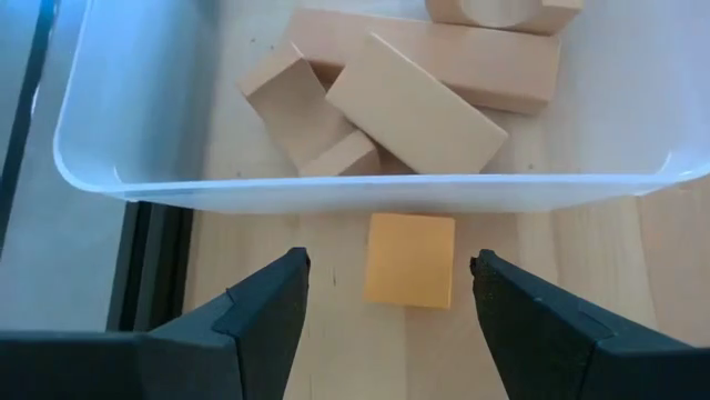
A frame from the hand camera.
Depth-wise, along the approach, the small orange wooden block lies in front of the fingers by 0.6 in.
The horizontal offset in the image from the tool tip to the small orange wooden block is 0.3 in right.
